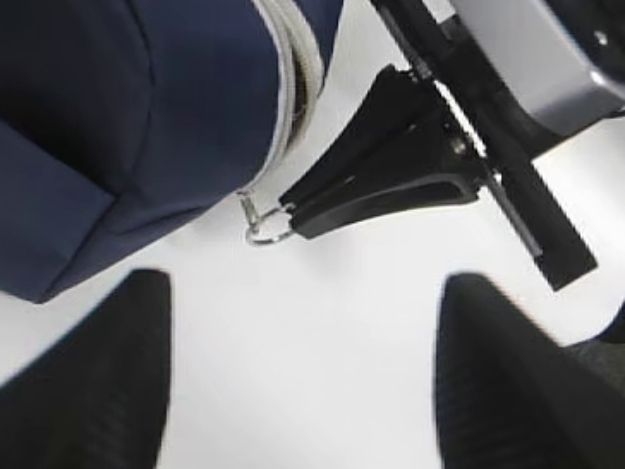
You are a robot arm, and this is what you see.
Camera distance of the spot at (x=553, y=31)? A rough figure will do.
21 cm

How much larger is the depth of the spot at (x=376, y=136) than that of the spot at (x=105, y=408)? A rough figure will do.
17 cm

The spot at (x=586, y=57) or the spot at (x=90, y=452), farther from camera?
the spot at (x=586, y=57)

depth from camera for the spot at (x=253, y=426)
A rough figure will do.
35 cm

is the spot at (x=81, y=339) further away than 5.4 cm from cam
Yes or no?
yes

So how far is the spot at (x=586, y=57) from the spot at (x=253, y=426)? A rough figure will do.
21 cm

